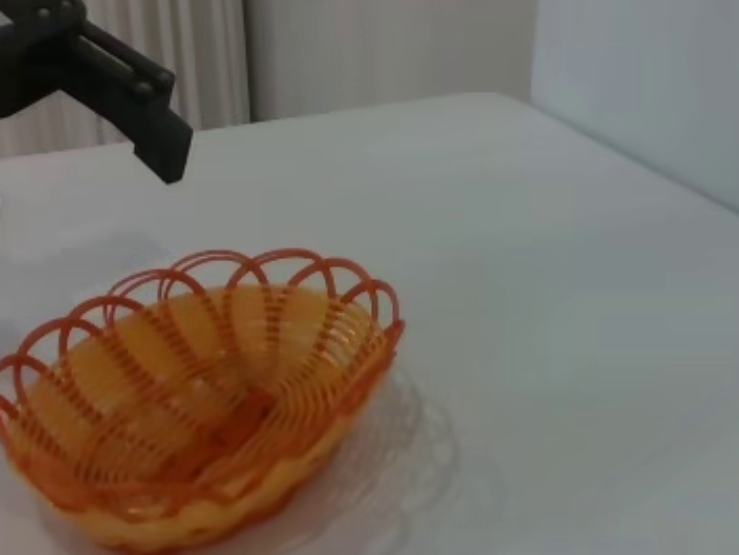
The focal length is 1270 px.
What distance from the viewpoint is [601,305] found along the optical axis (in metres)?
0.59

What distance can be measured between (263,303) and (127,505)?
13.5 cm

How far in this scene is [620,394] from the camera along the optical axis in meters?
0.52

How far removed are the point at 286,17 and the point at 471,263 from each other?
1.36 m

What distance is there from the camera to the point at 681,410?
0.51 metres

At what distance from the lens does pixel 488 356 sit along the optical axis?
548 millimetres

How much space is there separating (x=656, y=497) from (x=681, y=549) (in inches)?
1.22

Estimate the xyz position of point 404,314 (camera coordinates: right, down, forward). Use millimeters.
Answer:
(16, 17, 584)

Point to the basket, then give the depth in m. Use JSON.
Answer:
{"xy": [194, 396], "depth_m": 0.501}

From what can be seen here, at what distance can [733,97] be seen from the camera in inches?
27.43

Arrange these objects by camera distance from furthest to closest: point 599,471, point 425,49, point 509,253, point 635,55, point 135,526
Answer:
point 425,49 → point 635,55 → point 509,253 → point 599,471 → point 135,526

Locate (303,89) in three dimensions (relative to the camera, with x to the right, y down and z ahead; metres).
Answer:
(-0.099, -0.279, 1.912)

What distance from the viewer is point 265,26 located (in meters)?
2.02

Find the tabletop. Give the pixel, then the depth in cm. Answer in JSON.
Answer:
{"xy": [666, 541], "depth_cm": 42.6}

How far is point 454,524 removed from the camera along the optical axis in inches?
17.17

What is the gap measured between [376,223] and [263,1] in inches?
54.89

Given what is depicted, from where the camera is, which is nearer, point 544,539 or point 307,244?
point 544,539

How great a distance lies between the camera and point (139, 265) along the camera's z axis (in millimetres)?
633

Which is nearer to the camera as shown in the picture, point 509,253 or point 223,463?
point 223,463
